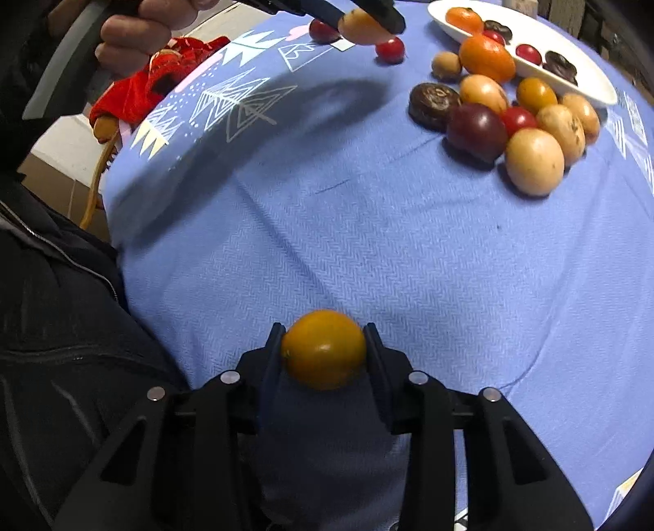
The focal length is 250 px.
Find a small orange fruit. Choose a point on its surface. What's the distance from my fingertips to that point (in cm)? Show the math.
Where the fingertips would meet: at (325, 338), depth ≈ 12.9 cm
Small orange fruit: at (323, 349), depth ≈ 9.9 cm
Forward = object depth - fingertip depth = 9.9 - 12.9 = -3.0 cm
Right of the fingertips ≈ -0.1 cm
Down from the fingertips ≈ -0.4 cm
Straight-line distance = √(forward² + right² + down²) = √((-3.0)² + (-0.1)² + (-0.4)²) = 3.0 cm
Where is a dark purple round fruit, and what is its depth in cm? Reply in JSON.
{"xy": [475, 130], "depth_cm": 10.7}
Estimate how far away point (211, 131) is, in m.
0.218
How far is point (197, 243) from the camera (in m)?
0.177
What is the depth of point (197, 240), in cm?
17.8
